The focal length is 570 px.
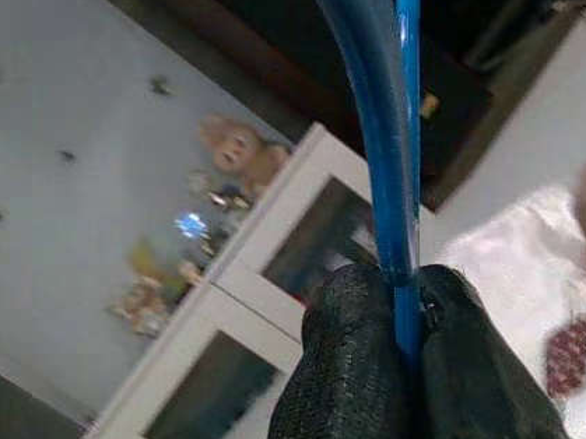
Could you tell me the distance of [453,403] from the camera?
0.061 m

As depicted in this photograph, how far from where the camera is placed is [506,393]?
0.200 ft

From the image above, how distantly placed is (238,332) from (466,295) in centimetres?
106.9

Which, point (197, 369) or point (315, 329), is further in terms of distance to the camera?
point (197, 369)

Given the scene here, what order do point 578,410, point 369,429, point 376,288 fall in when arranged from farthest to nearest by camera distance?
1. point 578,410
2. point 376,288
3. point 369,429

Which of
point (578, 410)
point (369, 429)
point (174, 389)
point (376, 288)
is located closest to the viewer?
point (369, 429)

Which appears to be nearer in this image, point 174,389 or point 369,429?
point 369,429

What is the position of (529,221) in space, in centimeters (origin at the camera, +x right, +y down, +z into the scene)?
(18.8, 0.1, 43.7)

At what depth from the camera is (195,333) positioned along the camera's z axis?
1109 millimetres

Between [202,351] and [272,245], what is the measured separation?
0.244m

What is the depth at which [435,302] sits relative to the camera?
78mm

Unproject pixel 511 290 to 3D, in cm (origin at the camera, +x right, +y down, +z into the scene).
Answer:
(15.8, 5.1, 39.8)

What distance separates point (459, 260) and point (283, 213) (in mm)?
647

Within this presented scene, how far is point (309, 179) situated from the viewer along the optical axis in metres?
1.146

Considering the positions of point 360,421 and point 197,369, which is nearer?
point 360,421

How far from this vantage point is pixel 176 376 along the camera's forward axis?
110.1 centimetres

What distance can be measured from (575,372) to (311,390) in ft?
0.861

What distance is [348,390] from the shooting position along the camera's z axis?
0.204 ft

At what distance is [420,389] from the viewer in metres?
0.069

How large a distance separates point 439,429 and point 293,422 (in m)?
0.016

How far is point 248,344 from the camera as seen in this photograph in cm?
112.0

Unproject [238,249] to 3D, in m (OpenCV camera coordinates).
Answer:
(-0.104, 0.059, 1.126)

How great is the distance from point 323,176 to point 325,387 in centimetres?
109.2
